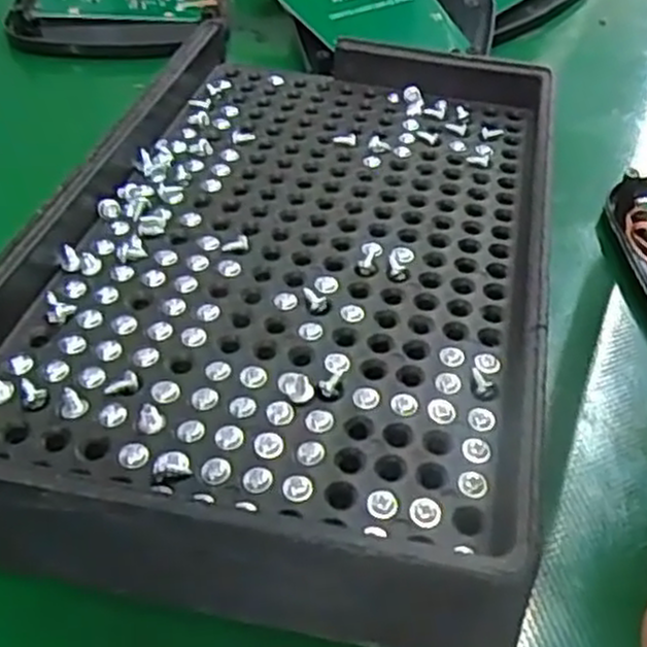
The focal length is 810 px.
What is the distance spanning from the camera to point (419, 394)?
0.130m

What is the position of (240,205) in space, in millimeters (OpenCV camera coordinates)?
(-17, -24, 164)

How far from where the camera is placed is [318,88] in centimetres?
20.0

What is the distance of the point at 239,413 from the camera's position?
0.127m

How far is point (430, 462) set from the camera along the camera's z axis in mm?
121

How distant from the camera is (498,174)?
6.87 inches

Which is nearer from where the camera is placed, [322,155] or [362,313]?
[362,313]

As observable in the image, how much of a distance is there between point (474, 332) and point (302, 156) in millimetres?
62

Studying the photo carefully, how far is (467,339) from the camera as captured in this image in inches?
5.45

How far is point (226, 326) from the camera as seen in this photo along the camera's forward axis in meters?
0.140

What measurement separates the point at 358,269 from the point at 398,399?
0.103 feet

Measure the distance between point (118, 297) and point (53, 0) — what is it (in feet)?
0.504

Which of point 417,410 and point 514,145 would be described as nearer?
point 417,410

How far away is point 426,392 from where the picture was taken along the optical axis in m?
0.130

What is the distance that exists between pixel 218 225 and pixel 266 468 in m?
0.059

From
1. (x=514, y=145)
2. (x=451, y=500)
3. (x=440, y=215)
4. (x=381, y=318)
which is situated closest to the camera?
(x=451, y=500)

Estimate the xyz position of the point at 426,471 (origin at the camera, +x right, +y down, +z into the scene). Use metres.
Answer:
(0.015, 0.022, 0.120)

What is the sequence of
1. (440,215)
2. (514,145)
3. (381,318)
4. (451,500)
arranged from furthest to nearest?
(514,145) → (440,215) → (381,318) → (451,500)

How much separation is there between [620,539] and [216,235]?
0.090m

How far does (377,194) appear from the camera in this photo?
16.7 cm

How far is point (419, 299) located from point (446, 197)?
0.033 m

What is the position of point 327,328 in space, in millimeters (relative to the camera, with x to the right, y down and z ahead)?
(1, 1, 140)
